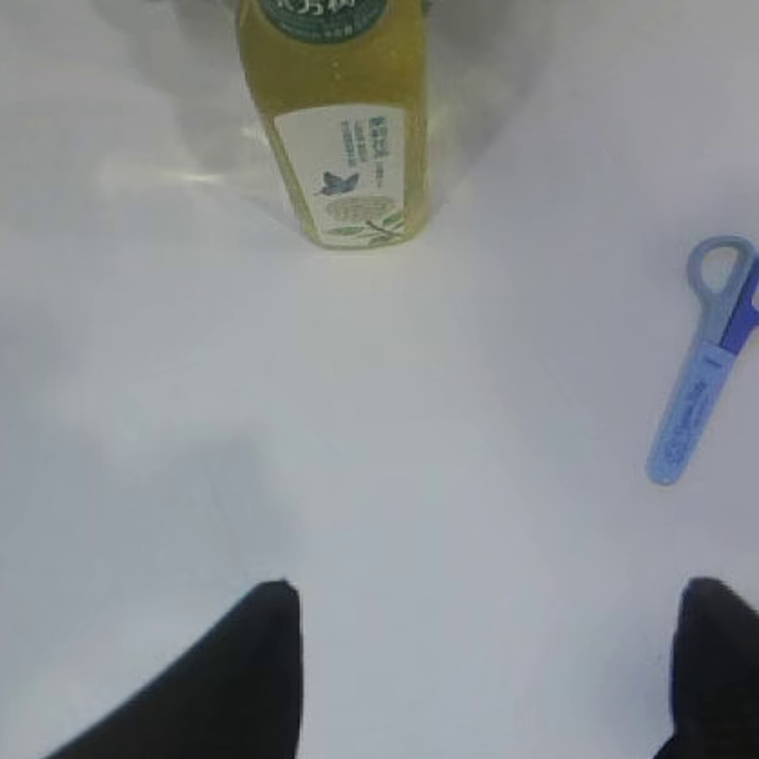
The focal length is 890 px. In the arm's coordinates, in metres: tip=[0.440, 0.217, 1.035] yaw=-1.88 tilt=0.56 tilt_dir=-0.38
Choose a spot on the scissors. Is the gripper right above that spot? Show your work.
Scissors: at (732, 313)
Where the gripper would land: (450, 600)
Offset right in the picture ≈ 0.127 m
Offset up in the picture ≈ 0.130 m
Picture right, in the arm's axes = (cos(yaw), sin(yaw)) = (cos(-1.88), sin(-1.88)) = (-0.304, -0.953)
Picture up, in the arm's axes = (-sin(yaw), cos(yaw)) = (0.953, -0.304)
Move = offset right · picture right + offset up · picture up = 0.127 · (-0.304, -0.953) + 0.130 · (0.953, -0.304) = (0.085, -0.161) m
Goal = tip + move = (0.440, 0.217) + (0.085, -0.161) = (0.525, 0.056) m
Distance to move = √(0.085² + (-0.161)²) = 0.182 m
Lined up (within 0.02 m)? 0.182 ≥ 0.02, so no
